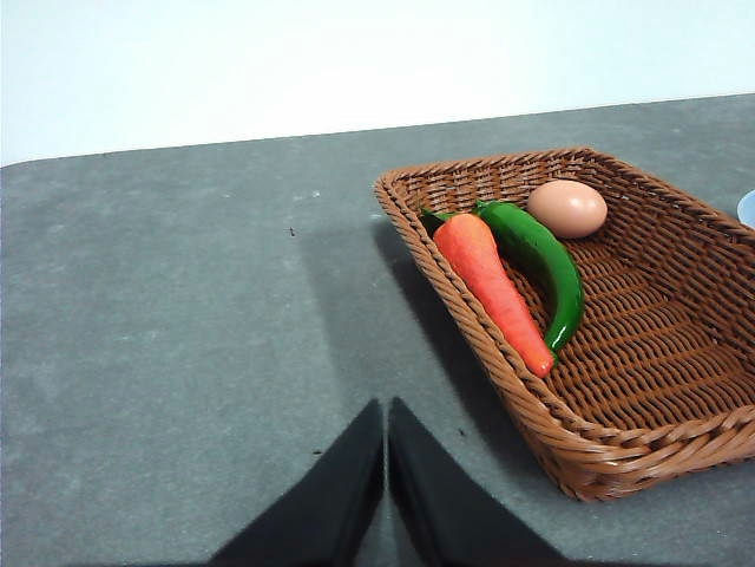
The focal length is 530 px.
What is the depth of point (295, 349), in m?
0.34
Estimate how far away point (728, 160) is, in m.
0.59
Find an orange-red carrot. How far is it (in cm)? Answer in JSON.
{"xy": [490, 285], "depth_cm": 31.6}
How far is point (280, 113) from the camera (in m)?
0.70
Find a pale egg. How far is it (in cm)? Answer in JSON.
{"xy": [566, 207], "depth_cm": 40.4}
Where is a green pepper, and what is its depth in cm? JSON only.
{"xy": [543, 261], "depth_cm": 35.0}
